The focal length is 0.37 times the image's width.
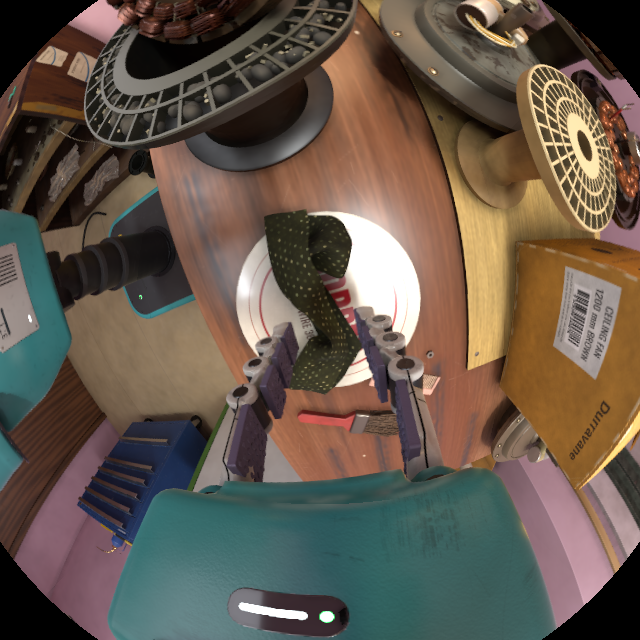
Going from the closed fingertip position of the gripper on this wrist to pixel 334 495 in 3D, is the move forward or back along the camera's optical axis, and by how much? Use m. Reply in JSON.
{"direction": "back", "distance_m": 0.111}

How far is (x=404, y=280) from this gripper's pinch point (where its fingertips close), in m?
0.10

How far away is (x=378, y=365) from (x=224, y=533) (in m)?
0.08

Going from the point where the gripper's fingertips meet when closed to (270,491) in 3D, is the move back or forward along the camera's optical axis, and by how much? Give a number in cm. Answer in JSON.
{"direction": "back", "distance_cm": 10.7}

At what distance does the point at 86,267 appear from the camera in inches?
14.06

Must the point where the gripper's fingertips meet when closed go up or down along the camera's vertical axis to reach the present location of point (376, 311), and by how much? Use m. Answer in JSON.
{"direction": "up", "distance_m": 0.021}

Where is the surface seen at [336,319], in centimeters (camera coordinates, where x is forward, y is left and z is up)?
(19.6, -1.4, 0.0)

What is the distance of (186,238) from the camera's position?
0.19 meters

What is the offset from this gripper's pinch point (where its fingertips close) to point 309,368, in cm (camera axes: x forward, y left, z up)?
(5.7, 1.3, -2.9)

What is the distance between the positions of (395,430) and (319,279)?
0.714 ft

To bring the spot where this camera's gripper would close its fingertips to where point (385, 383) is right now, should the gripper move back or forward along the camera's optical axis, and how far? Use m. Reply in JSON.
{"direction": "back", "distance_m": 0.052}

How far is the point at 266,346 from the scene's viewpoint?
0.13 meters

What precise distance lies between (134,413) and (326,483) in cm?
220.6

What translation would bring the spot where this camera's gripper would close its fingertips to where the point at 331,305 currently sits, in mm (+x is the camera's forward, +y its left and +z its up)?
(54, -7, 26)

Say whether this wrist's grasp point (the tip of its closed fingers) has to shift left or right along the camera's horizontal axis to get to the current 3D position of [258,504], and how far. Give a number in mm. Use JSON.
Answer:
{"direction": "left", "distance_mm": 16}

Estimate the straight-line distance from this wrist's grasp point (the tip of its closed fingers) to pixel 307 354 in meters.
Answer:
0.05

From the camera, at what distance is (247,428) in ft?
0.26

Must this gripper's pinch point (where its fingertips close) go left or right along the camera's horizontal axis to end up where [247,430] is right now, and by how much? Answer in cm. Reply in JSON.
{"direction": "left", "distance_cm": 3.1}

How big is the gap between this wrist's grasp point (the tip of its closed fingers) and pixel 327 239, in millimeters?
71

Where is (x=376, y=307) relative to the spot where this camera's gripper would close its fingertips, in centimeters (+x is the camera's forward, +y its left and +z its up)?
(5.5, -4.7, 2.5)
